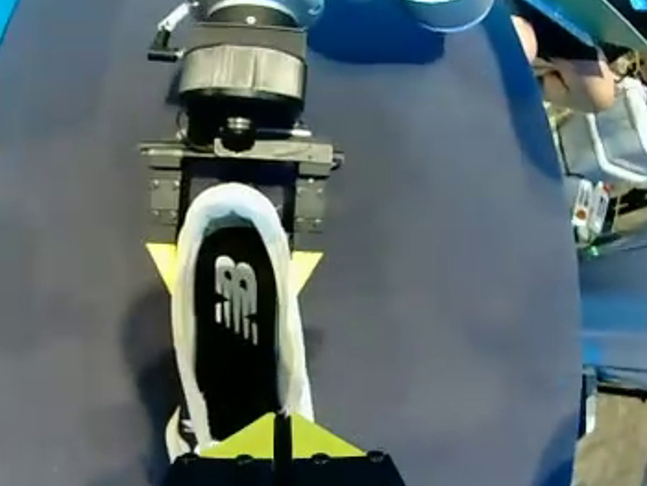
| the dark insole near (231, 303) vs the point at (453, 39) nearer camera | the dark insole near (231, 303) |
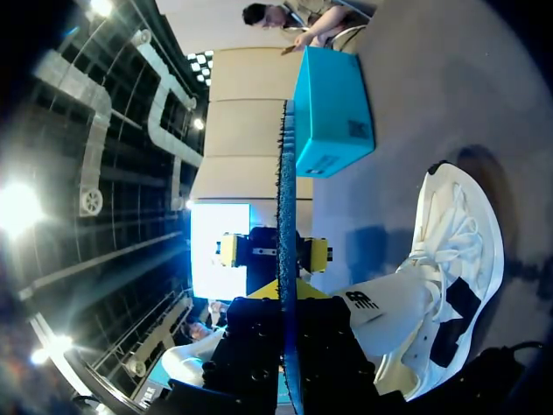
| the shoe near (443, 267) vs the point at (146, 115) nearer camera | the shoe near (443, 267) |
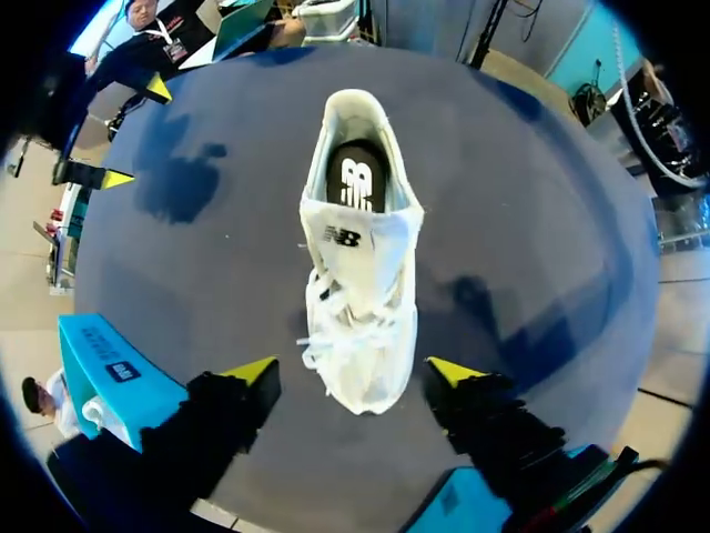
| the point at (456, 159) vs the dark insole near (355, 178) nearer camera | the dark insole near (355, 178) |
